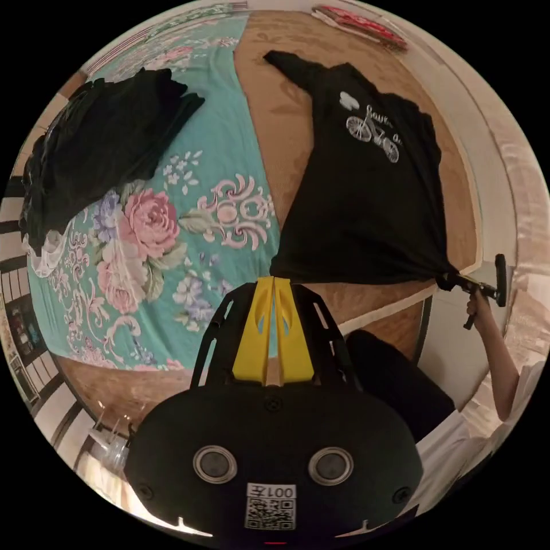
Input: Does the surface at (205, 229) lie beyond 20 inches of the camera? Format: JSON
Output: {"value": false}
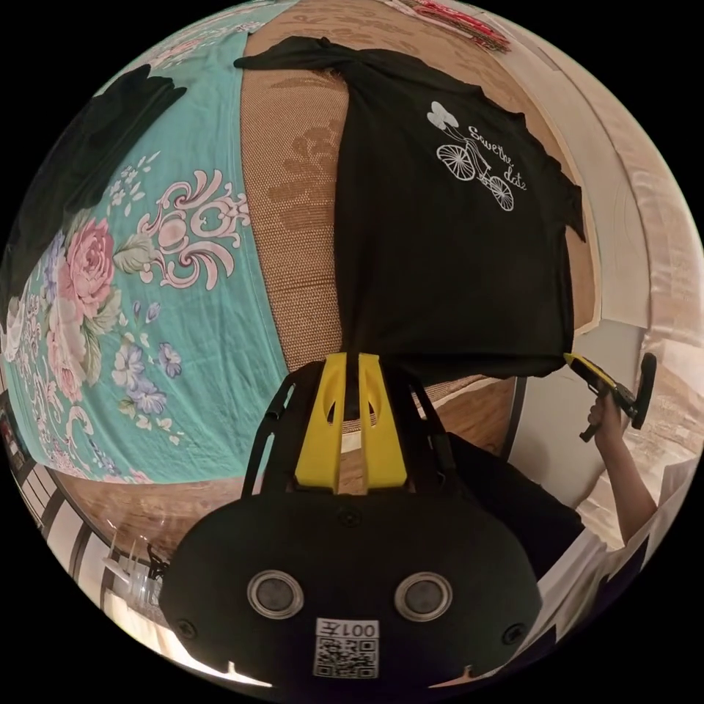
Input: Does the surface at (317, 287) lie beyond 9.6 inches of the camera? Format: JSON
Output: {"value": false}
